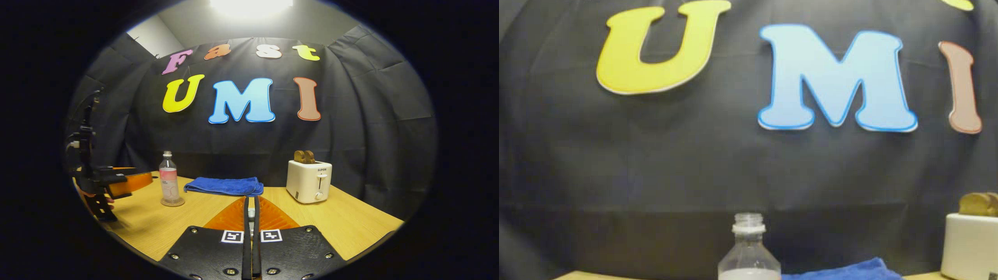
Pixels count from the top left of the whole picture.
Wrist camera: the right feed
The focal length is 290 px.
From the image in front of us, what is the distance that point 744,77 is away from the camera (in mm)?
662

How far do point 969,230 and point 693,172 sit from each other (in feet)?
2.027

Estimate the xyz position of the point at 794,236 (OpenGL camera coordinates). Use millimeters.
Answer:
(95, -233, -575)

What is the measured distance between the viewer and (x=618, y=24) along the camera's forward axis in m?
0.737

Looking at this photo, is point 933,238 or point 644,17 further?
point 644,17

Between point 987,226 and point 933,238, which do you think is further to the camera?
point 933,238

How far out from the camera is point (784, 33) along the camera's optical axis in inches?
26.92

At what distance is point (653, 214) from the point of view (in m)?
0.594

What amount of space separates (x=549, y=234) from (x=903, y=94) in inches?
39.48

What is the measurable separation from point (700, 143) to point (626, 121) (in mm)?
200

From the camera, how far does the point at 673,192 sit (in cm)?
60.0

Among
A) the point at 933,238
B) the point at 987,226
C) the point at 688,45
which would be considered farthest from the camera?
the point at 688,45

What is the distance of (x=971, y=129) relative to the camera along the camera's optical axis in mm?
615

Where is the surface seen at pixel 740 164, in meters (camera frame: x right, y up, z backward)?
(-0.017, -0.058, -0.608)

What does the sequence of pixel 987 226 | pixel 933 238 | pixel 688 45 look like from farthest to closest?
pixel 688 45 > pixel 933 238 > pixel 987 226

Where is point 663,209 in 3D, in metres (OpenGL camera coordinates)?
(-0.190, -0.165, -0.593)

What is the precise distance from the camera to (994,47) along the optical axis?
0.706 meters

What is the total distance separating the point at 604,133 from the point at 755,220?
20.85 inches

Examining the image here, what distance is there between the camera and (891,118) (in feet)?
2.015

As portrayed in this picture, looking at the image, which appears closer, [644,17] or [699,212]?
[699,212]

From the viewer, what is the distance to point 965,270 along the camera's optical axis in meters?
0.424

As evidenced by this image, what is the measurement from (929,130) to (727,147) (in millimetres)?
490

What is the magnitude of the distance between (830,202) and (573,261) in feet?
2.219
